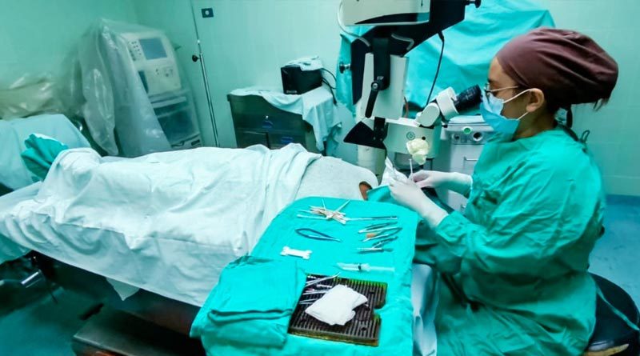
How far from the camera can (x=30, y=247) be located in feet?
5.02

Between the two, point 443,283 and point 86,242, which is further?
point 86,242

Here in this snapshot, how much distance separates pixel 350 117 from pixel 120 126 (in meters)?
1.89

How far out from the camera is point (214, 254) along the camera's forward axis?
128cm

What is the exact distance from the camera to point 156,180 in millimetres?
1489

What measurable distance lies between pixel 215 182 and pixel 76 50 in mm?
2257

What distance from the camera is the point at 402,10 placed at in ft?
3.00

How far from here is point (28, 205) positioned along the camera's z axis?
1552mm

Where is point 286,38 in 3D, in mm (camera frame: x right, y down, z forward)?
(-274, -1149, 2973)

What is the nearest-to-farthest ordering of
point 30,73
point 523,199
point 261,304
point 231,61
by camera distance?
point 261,304
point 523,199
point 30,73
point 231,61

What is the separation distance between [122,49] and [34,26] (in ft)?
2.13

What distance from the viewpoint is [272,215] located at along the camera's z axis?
1364 mm

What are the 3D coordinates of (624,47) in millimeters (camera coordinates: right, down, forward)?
(1878, -805, 2223)

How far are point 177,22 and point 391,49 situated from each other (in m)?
2.90

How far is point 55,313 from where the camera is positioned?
1.83m

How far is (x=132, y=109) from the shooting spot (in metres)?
2.80

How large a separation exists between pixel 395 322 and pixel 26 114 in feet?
8.87

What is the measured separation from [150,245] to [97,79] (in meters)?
1.98

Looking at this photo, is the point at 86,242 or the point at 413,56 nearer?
the point at 86,242

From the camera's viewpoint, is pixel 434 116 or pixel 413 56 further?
pixel 413 56

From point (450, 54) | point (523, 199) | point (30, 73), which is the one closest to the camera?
point (523, 199)

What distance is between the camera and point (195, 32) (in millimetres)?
3221

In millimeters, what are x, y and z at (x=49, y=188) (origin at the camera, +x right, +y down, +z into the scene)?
(-1184, 45, 1575)
